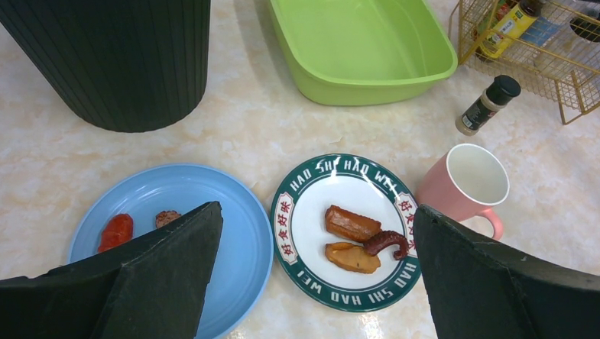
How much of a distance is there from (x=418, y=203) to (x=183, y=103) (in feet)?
1.10

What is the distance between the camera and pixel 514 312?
0.231 feet

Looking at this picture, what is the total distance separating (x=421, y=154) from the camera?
504 millimetres

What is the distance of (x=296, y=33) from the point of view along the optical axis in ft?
1.89

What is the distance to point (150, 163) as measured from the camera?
41.3cm

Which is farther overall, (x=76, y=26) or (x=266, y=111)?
(x=266, y=111)

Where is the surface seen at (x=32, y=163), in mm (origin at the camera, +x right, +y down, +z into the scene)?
(-304, -7, 385)

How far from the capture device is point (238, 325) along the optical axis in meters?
0.34

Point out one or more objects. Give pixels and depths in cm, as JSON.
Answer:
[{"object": "blue plate", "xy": [238, 239], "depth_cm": 38.0}]

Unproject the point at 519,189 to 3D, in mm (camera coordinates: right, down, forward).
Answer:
(351, 32, 509)

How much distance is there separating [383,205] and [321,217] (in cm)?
8.9

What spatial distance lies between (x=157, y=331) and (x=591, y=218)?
2.172ft

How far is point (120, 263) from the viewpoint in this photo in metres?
0.08

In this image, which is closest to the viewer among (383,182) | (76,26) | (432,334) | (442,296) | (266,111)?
(442,296)

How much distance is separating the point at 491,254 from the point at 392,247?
34.2 centimetres

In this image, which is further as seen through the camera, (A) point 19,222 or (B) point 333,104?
(B) point 333,104

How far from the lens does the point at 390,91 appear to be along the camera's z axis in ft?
1.57

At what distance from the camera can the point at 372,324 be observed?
14.58 inches
